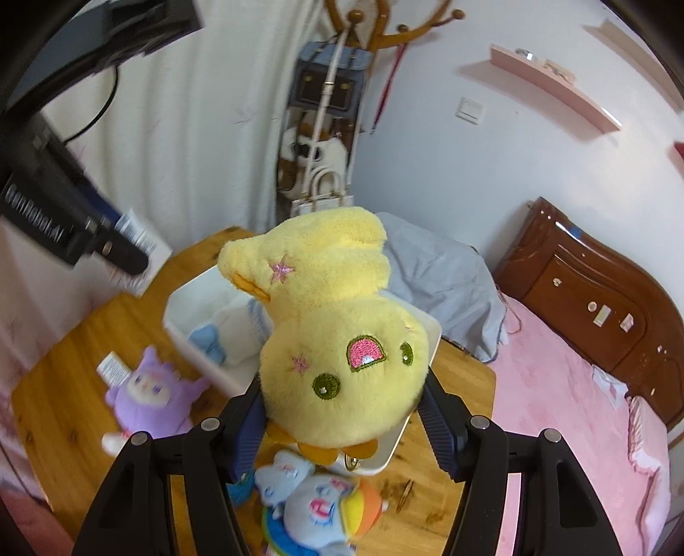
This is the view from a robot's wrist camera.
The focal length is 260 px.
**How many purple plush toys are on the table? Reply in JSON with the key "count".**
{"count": 1}

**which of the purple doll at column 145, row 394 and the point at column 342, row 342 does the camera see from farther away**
purple doll

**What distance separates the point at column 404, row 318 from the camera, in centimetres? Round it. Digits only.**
10

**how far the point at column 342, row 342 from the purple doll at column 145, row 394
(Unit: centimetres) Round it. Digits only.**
25

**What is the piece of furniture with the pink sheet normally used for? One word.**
Sleeping

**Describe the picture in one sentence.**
A robot gripper holds a yellow plush toy upside down above a white bin on a wooden table with other soft toys, in a bedroom with a pink bed and a coat rack hung with bags.

